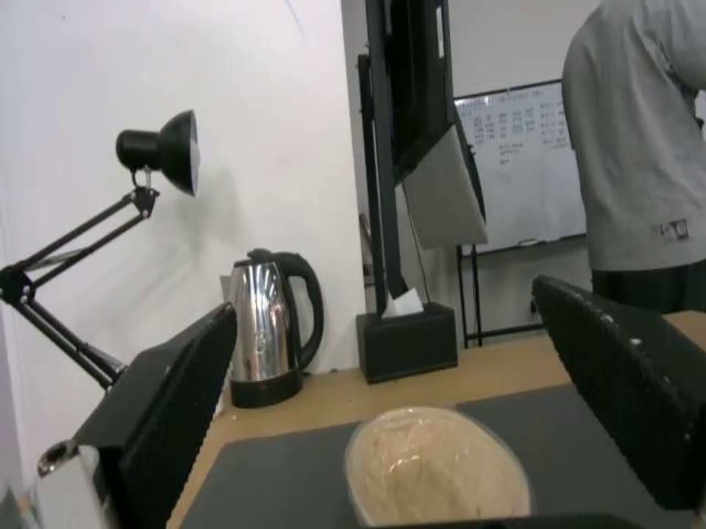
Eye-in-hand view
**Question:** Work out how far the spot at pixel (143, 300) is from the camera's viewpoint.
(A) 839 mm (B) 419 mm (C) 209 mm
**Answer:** (A)

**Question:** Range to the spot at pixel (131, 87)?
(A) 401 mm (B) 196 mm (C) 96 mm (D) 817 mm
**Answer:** (D)

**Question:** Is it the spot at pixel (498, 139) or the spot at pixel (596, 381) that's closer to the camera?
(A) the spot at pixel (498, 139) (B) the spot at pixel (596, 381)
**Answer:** (B)

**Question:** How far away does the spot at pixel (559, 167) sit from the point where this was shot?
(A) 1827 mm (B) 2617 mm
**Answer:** (B)

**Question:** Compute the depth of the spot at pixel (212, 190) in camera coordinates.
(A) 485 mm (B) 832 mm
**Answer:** (B)

